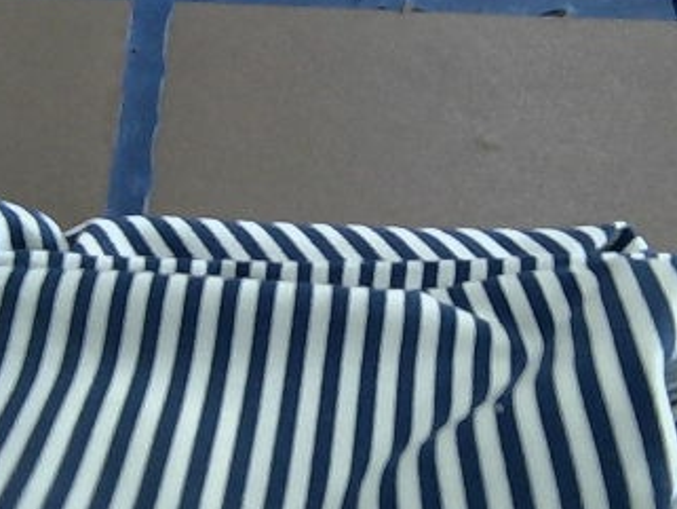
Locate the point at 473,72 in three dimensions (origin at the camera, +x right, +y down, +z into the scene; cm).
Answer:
(3.1, -4.2, 23.2)

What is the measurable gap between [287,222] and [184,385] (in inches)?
2.20

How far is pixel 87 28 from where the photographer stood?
0.231 metres

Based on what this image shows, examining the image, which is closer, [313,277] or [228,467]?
[228,467]

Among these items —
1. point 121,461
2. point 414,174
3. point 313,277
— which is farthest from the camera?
point 414,174

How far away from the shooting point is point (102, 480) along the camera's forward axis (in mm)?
156

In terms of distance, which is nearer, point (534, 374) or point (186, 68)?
point (534, 374)

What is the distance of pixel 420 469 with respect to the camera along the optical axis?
6.31 inches

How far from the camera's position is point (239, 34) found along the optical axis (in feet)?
0.764

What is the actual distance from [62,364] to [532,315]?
0.083 metres

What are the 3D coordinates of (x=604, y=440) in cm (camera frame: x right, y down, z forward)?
(4.2, 3.0, 15.8)

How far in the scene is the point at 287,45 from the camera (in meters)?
0.233

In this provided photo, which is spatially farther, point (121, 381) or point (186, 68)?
point (186, 68)

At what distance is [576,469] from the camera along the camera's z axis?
15.6 centimetres

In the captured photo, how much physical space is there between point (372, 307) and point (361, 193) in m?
0.049

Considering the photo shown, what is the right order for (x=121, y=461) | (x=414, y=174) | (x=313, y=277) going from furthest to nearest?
(x=414, y=174) → (x=313, y=277) → (x=121, y=461)

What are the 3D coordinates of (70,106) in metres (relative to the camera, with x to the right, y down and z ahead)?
(-0.061, -0.034, 0.221)

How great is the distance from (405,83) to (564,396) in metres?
0.095

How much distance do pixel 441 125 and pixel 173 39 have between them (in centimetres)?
6.6

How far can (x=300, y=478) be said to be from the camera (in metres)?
0.161

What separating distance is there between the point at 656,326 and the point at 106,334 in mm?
94

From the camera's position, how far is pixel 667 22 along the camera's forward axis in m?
0.242

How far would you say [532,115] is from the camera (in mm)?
228
